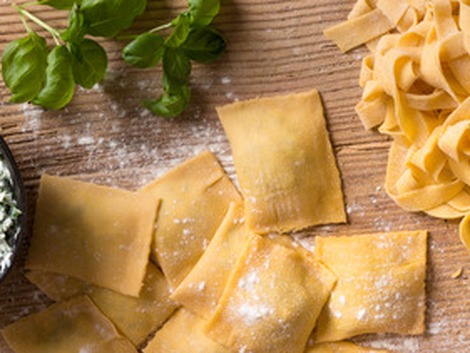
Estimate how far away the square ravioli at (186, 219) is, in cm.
101.7
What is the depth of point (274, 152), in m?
1.010
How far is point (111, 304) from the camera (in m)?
1.023
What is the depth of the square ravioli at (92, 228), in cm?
101.3
